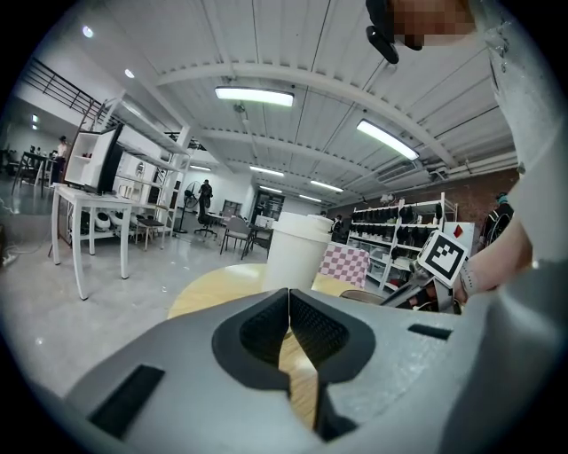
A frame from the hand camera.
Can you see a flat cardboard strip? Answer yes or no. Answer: no
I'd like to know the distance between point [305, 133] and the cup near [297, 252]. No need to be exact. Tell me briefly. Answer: Taking depth into account, point [305, 133] and the cup near [297, 252] are 10 ft apart.
